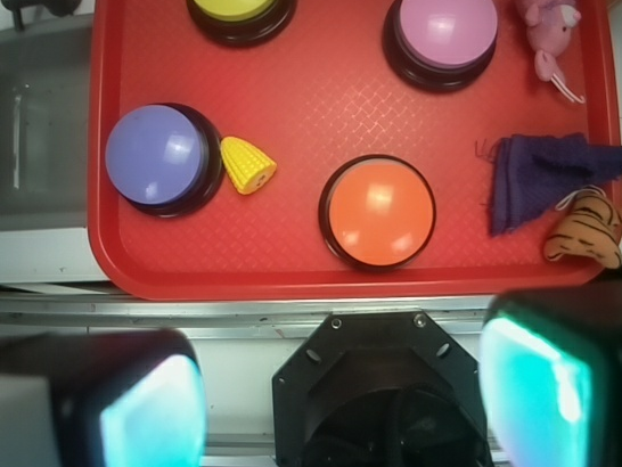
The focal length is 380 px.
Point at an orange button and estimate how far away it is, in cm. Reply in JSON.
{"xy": [378, 212], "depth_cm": 25.4}
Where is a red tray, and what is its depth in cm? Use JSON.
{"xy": [308, 109], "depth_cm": 29.2}
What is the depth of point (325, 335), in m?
0.26
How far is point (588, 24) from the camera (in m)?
0.29
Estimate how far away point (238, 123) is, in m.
0.29
